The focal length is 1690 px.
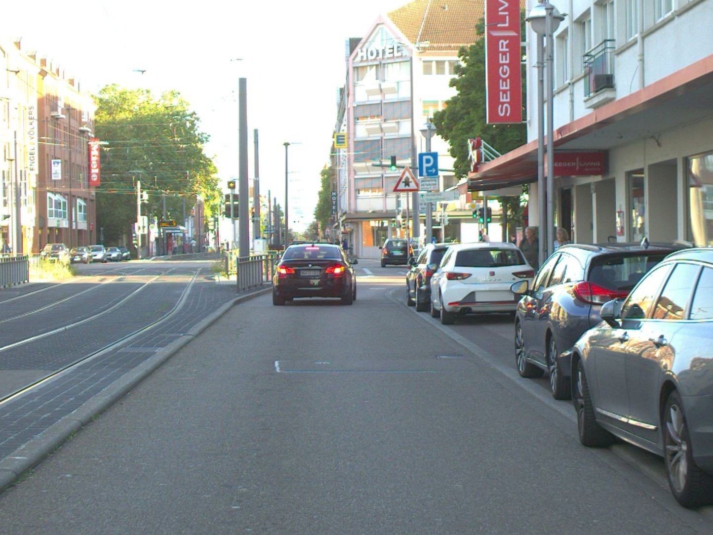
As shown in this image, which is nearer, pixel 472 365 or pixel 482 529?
pixel 482 529

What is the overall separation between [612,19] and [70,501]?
30.4 metres

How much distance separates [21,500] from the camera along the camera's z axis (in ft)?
32.7

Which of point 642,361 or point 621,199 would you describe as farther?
point 621,199

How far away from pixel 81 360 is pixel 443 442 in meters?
8.63

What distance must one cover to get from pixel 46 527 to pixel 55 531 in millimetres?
75

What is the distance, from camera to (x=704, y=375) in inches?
352

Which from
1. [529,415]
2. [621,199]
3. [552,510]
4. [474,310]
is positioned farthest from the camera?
[621,199]

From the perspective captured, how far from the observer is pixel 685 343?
9.83 meters

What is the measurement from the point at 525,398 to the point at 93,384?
445cm

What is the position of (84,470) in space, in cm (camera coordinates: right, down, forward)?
(-185, 136, 1147)

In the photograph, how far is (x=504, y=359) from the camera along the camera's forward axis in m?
21.6

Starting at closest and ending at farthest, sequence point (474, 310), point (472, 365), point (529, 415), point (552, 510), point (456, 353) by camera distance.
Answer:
point (552, 510), point (529, 415), point (472, 365), point (456, 353), point (474, 310)

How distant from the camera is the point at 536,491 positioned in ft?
34.4

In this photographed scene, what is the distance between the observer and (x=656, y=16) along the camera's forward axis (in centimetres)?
3269

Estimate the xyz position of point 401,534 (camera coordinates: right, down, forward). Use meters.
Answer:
(0.23, 1.39, 8.88)

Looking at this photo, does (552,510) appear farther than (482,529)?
Yes

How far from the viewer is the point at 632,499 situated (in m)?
10.2

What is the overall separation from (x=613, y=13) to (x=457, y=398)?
23.5 m

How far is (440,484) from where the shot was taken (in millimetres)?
10697

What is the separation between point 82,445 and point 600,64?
3061cm

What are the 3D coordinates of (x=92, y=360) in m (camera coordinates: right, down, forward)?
(-3.24, 1.13, 20.72)

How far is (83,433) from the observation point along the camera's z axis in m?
13.0
